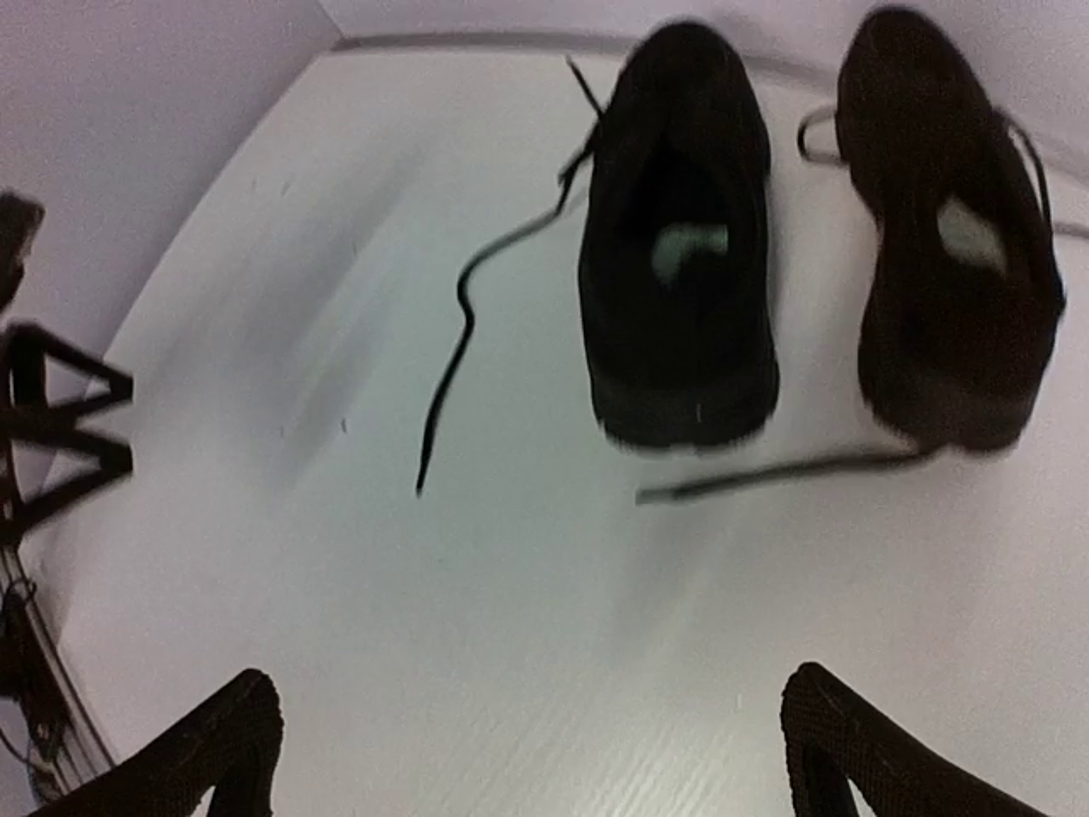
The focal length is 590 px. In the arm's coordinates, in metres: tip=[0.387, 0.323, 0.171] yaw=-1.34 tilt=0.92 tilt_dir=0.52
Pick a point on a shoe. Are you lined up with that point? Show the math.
Shoe: at (683, 366)
Going straight down, the gripper lands at: (670, 663)
Error right in the picture ≈ 0.019 m
Error up in the picture ≈ 0.125 m
Picture right, in the arm's axes = (cos(yaw), sin(yaw)) = (cos(-1.34), sin(-1.34)) = (0.229, -0.973)
Picture up, in the arm's axes = (-sin(yaw), cos(yaw)) = (0.973, 0.229)
Move = error right * picture right + error up * picture up = 0.019 * (0.229, -0.973) + 0.125 * (0.973, 0.229) = (0.126, 0.010) m
New position = tip + move = (0.387, 0.323) + (0.126, 0.010) = (0.513, 0.333) m
Length of the move = sqrt(0.126^2 + 0.010^2) = 0.126 m
Lined up (within 0.02 m)? 0.126 >= 0.02, so no
